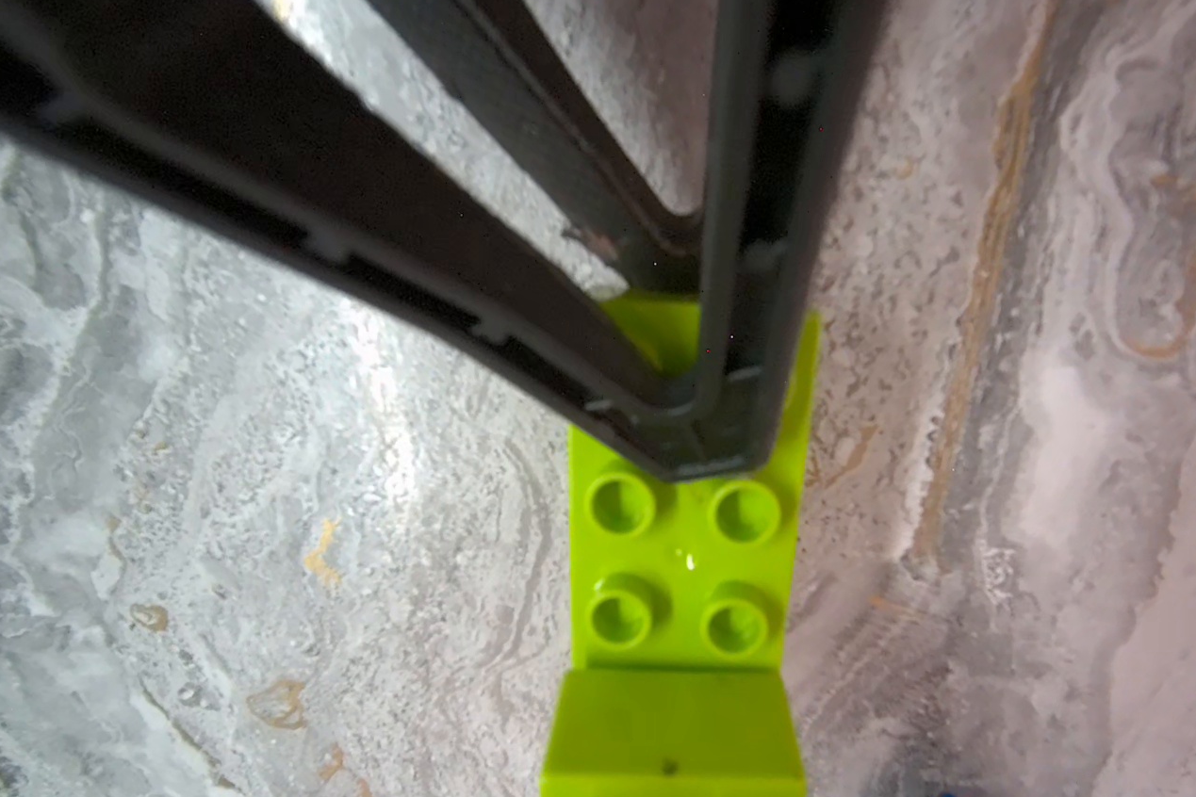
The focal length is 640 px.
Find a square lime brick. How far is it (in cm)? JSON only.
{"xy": [675, 770], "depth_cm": 7.8}
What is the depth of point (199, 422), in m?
0.130
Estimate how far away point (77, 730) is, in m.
0.161
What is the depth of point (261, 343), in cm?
12.3
